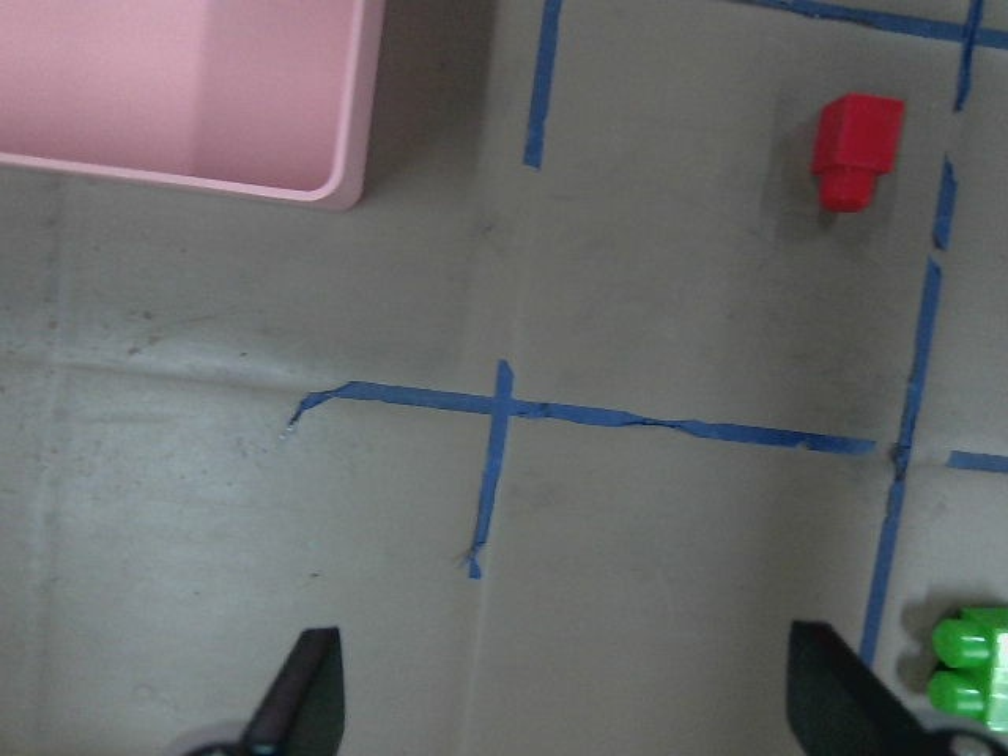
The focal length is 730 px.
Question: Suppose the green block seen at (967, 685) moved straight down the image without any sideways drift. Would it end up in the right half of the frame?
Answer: yes

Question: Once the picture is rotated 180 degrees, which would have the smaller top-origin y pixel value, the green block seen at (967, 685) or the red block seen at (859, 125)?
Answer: the green block

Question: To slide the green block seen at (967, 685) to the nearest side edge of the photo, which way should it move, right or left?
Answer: right

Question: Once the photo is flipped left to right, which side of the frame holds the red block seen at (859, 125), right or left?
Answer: left

